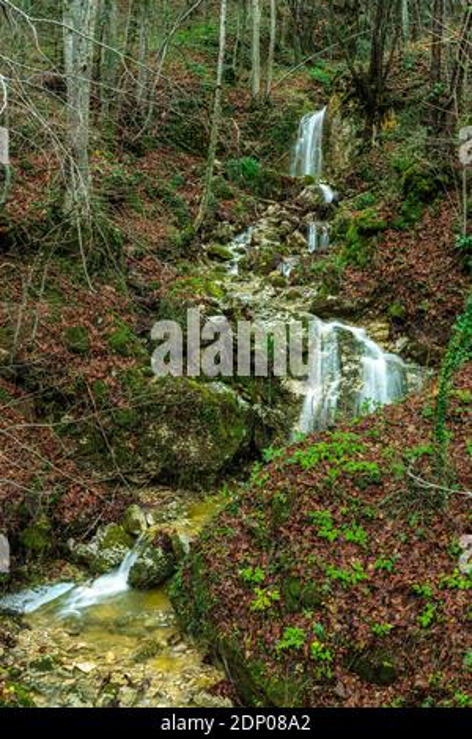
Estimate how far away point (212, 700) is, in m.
5.31
